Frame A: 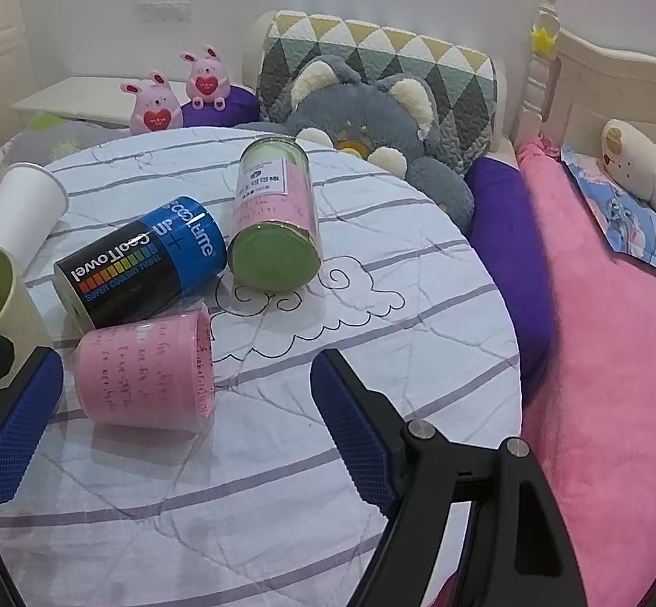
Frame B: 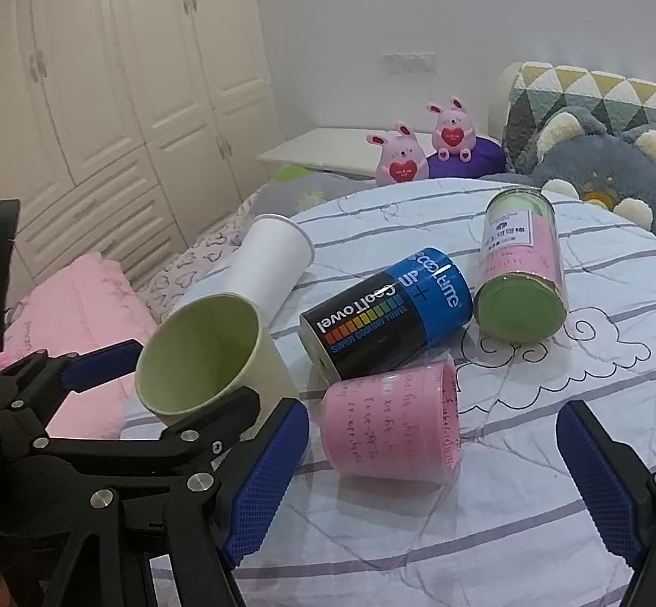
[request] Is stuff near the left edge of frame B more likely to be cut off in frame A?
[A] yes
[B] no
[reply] [A]
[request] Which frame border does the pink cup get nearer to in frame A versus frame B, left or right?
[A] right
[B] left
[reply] [B]
